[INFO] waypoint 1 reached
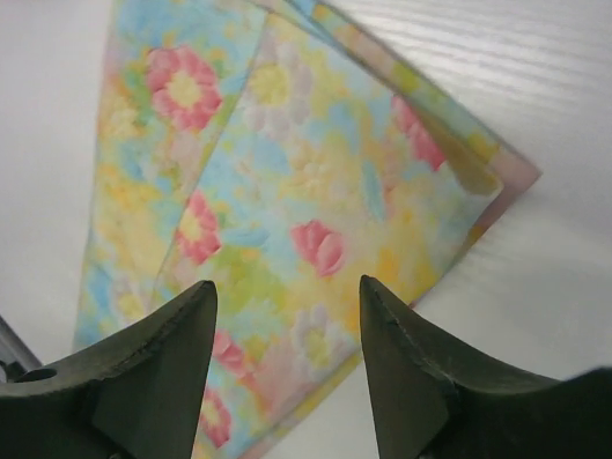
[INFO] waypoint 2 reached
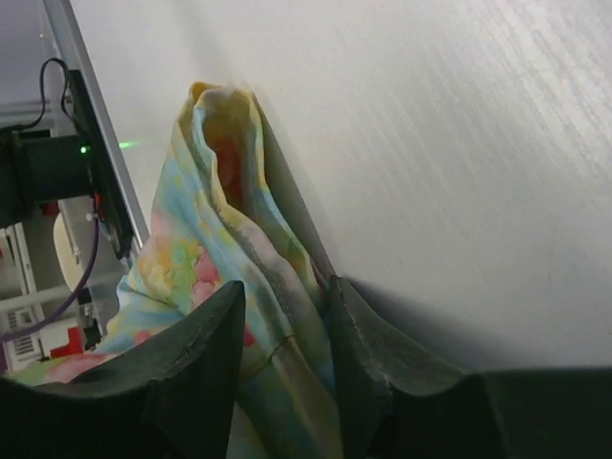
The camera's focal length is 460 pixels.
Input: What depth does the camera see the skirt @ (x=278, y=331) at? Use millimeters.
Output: 133
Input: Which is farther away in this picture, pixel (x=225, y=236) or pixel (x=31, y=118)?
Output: pixel (x=31, y=118)
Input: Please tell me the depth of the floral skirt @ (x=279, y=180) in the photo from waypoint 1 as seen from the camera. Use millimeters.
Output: 237
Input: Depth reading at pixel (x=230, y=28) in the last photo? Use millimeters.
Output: 161
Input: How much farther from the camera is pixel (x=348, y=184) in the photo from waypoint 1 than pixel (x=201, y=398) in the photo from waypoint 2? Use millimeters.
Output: 124
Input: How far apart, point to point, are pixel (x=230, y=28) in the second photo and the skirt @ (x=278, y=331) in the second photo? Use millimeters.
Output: 107
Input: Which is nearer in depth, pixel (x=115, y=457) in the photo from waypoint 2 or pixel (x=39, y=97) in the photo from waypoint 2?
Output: pixel (x=115, y=457) in the photo from waypoint 2
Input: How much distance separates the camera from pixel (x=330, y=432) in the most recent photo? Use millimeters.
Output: 129
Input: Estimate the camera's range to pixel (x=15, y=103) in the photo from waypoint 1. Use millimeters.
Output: 432
